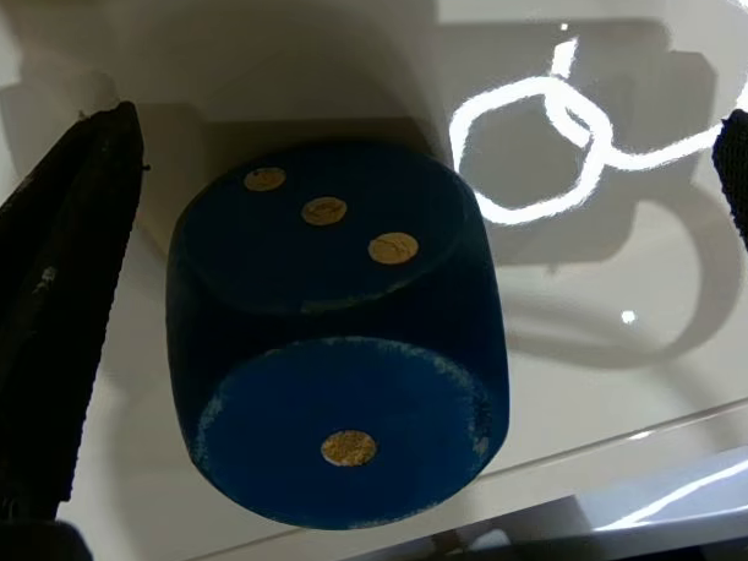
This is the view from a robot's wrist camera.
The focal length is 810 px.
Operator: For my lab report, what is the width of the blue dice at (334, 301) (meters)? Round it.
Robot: 0.05
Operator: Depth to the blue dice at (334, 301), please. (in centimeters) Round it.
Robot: 12
